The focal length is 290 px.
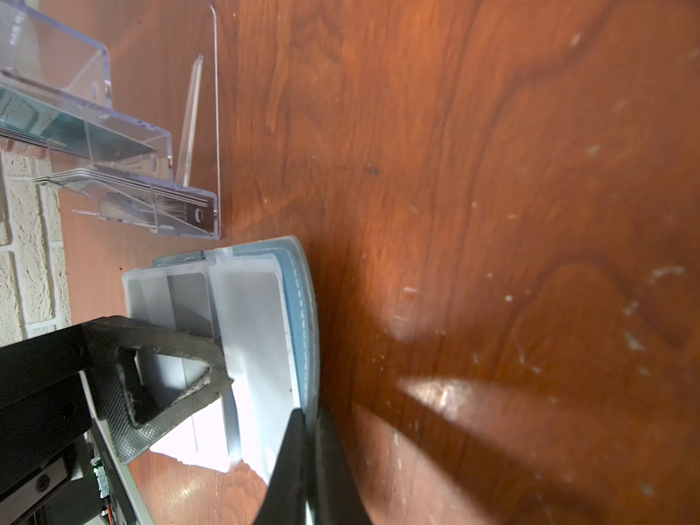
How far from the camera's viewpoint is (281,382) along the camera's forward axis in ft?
0.34

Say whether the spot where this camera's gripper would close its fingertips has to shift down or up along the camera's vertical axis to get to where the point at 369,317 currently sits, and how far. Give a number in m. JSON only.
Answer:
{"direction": "up", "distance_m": 0.031}

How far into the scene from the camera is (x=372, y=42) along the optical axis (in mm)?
87

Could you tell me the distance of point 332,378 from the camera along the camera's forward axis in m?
0.11

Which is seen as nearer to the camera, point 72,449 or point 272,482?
point 272,482

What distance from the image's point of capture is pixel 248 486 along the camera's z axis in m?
0.16

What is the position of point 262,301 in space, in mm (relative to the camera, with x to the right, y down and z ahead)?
(-33, 13, 105)

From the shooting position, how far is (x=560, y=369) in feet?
0.24

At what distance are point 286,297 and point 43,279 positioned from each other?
0.69 meters

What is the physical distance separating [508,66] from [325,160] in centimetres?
5.5

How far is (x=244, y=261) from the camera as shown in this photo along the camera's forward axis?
0.11m

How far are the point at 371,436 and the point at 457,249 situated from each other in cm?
6.8

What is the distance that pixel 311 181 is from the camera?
0.11m

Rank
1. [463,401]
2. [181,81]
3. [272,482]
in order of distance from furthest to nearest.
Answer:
[181,81], [463,401], [272,482]

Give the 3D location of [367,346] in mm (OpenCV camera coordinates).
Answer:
(5, 26, 101)

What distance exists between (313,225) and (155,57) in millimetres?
161

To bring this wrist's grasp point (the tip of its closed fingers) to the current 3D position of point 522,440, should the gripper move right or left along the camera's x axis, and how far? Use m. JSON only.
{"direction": "right", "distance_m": 0.055}

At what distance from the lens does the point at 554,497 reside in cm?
7.7

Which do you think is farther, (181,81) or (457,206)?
(181,81)

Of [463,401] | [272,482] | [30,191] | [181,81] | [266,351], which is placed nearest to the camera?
[272,482]

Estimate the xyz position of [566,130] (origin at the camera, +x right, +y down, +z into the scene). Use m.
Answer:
(0.043, -0.025, 0.066)

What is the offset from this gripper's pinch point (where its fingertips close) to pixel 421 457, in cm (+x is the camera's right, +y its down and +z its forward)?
(3.5, 0.7, 0.1)

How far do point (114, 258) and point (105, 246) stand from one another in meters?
0.03

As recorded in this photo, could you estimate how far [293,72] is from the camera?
105mm

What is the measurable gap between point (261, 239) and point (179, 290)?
0.05 metres

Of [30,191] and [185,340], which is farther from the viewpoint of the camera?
[30,191]

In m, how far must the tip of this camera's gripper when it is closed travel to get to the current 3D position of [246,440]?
0.05
